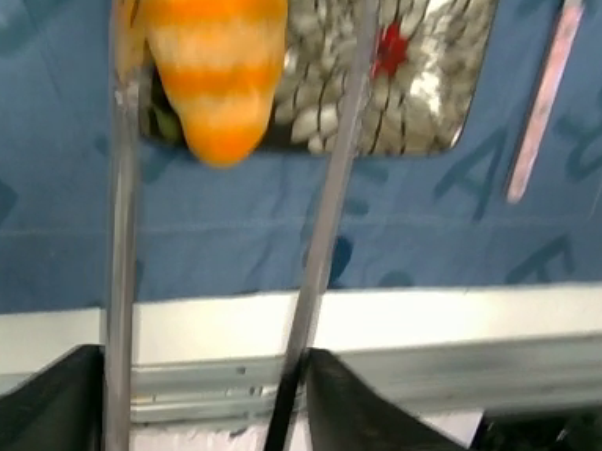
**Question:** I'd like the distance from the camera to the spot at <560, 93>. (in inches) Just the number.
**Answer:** 16.4

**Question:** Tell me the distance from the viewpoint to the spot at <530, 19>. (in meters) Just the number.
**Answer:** 0.386

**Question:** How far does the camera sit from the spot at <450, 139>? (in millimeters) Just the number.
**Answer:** 364

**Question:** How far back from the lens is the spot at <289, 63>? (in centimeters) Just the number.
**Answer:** 32.6

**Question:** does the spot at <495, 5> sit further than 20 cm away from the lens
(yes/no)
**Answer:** Yes.

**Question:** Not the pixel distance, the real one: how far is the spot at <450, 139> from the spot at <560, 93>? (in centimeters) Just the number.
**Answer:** 10.0

